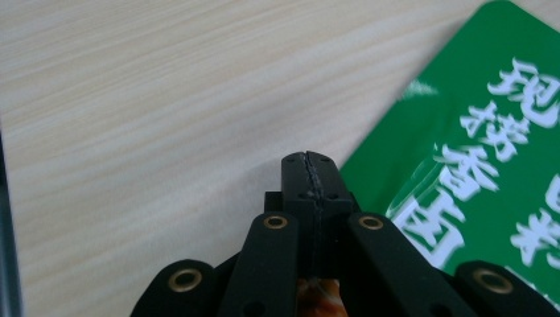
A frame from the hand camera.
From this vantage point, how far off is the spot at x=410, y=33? 18.6 cm
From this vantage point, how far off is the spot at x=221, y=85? 17.9 cm
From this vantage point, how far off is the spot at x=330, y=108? 17.2 cm
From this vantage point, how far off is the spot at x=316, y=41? 18.7 cm
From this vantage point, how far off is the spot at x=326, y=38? 18.7 cm
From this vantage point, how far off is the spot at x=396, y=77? 17.7 cm
